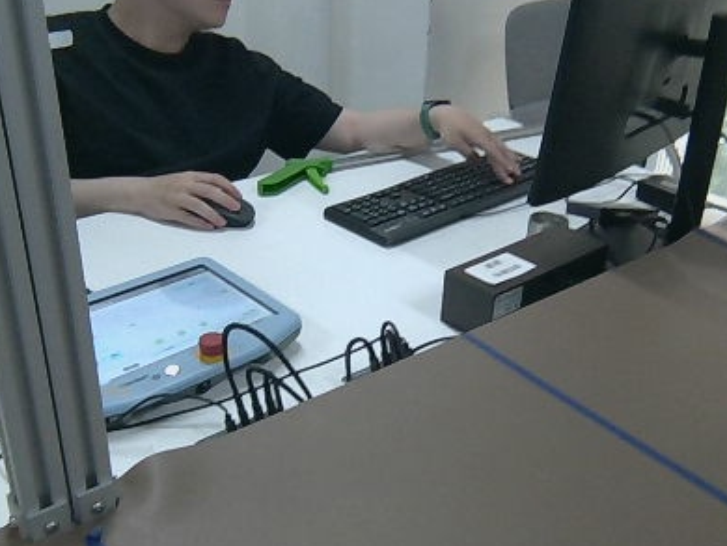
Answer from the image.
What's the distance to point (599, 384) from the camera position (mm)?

769mm

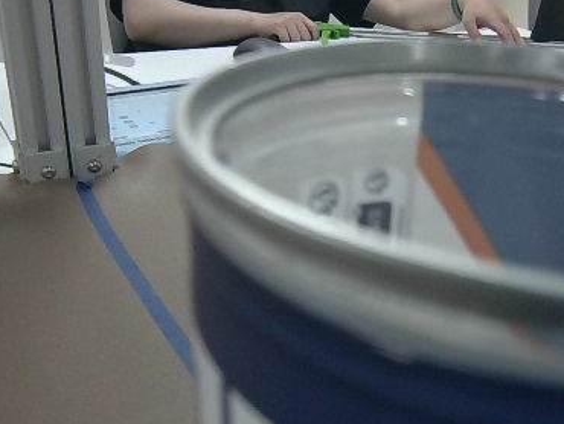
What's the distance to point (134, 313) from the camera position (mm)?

405mm

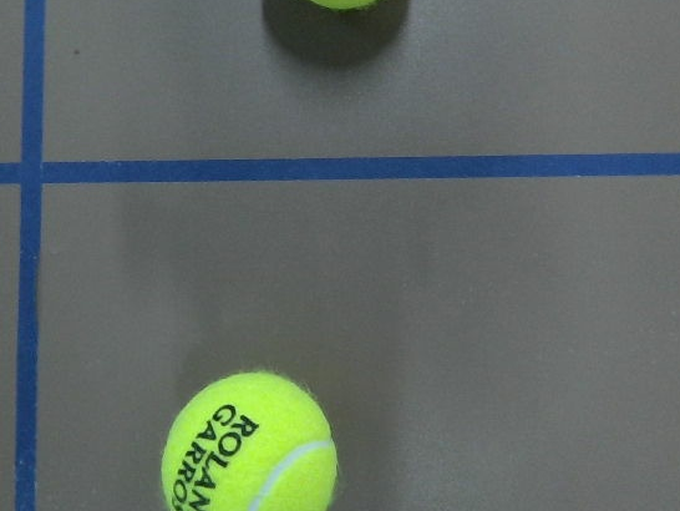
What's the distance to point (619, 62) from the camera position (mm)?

268mm

